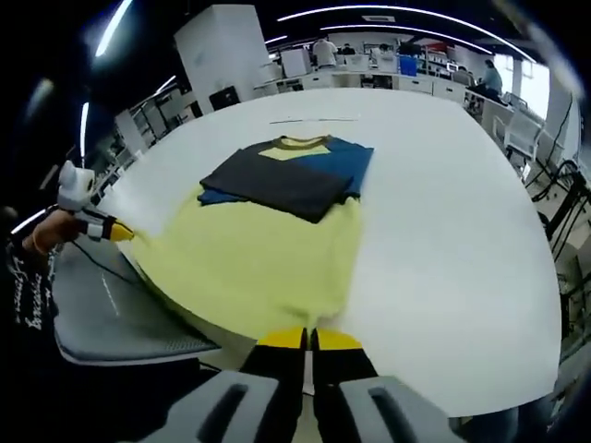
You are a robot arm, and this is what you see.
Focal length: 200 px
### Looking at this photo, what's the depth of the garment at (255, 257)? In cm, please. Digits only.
22.5

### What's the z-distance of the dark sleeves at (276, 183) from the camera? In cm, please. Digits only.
31.4

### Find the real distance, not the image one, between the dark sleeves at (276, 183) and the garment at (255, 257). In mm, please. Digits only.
145

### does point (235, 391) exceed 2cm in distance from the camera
Yes.

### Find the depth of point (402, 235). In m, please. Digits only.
0.209

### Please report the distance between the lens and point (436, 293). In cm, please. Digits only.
15.8

